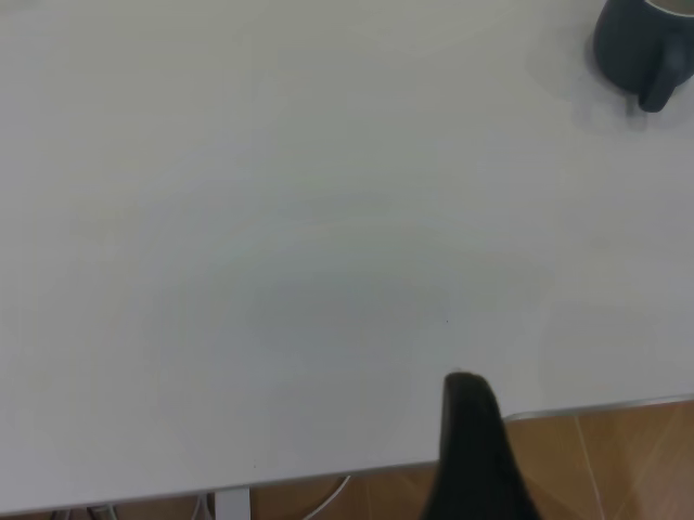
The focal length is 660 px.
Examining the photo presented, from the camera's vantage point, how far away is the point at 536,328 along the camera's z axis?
490 mm

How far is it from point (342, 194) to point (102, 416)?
9.63 inches

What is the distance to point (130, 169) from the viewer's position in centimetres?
55.2

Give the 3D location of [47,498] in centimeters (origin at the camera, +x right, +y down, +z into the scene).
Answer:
(-20.5, 15.5, 44.9)

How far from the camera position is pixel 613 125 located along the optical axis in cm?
56.3

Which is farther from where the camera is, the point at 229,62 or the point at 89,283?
the point at 229,62

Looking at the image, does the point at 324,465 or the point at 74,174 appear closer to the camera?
the point at 324,465

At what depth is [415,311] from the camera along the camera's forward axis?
0.50m

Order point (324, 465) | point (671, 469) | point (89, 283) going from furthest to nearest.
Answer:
point (671, 469), point (89, 283), point (324, 465)

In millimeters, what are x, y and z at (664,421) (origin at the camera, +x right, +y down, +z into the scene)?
(641, 320, 1389)

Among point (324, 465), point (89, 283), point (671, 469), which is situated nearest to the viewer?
point (324, 465)

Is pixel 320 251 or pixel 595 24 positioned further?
pixel 595 24

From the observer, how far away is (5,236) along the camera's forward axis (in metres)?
0.53

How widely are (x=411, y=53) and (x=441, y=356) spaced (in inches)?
11.13

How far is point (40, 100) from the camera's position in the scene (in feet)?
1.91

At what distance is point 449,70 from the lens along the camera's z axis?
1.934 feet

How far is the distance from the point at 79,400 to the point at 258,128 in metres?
0.26

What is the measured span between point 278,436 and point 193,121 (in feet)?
0.92

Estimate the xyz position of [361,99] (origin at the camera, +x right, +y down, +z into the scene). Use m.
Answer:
(0.006, -0.147, 0.579)

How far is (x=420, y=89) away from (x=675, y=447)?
111.9 cm

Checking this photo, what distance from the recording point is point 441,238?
0.52 meters

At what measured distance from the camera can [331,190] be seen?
542 millimetres

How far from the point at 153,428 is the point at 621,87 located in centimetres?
46.3
